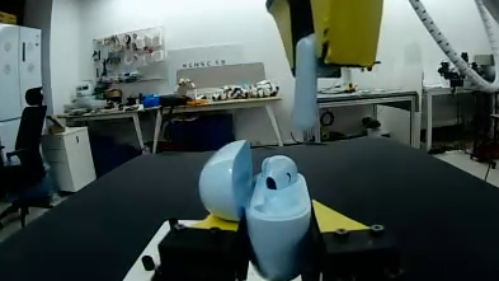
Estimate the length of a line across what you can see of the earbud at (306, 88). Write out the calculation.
Real size ≈ 3.3 cm
Edges: (304, 132), (309, 35)
Size in the image = √((309 - 304)² + (132 - 35)²) = 97 px
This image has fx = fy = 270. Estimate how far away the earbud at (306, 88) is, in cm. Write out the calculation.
Distance from the camera = focal length · real size / size in the image = 270 · 3.3 / 97 = 9.2 cm
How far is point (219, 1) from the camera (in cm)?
303.0
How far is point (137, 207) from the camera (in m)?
0.342
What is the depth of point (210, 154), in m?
0.636
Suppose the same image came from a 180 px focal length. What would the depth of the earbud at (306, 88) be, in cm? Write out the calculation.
Distance from the camera = focal length · real size / size in the image = 180 · 3.3 / 97 = 6.1 cm
